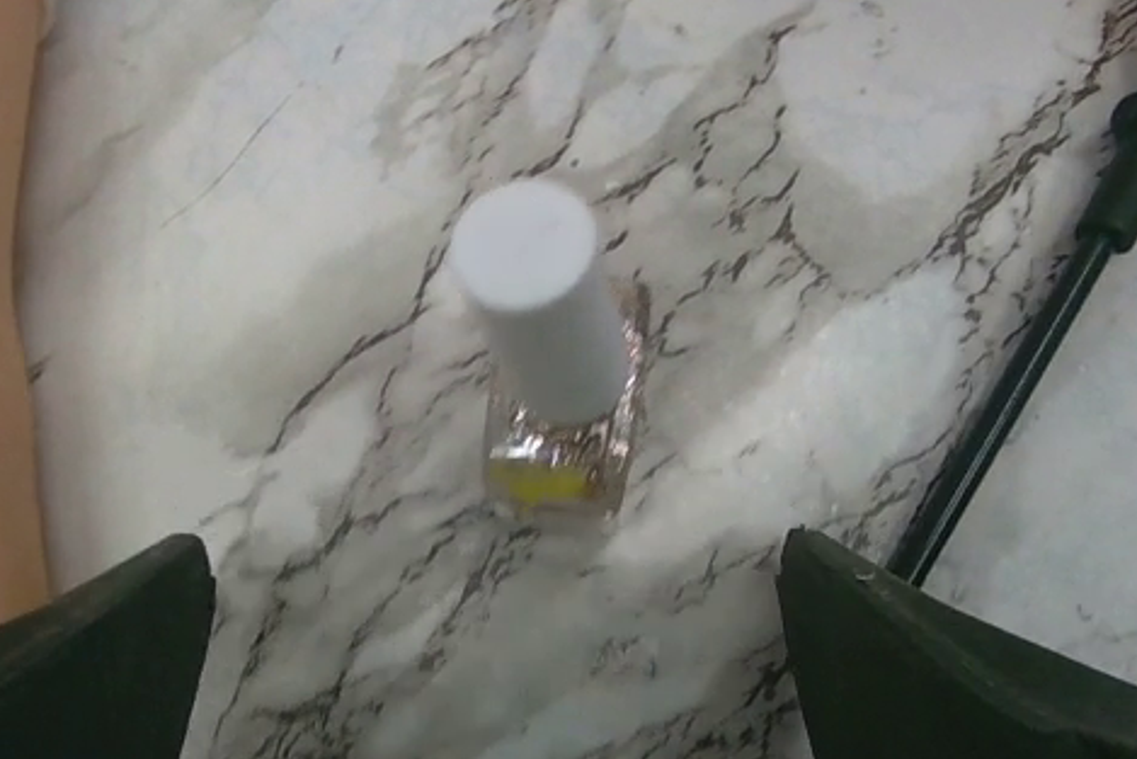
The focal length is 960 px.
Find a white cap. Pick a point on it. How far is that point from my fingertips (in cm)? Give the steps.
Where the fingertips would meet: pixel (495, 560), depth ~ 14.9 cm
White cap: pixel (524, 241), depth ~ 9.6 cm
Ahead = object depth - fingertip depth = 9.6 - 14.9 = -5.3 cm
Right of the fingertips ~ 0.5 cm
Down from the fingertips ~ -3.9 cm
Straight-line distance = sqrt(ahead**2 + right**2 + down**2) = sqrt((-5.3)**2 + 0.5**2 + (-3.9)**2) = 6.6 cm
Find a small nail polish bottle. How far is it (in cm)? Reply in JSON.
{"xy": [563, 331], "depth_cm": 10.0}
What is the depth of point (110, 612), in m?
0.106
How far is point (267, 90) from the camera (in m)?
0.181
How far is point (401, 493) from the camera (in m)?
0.163
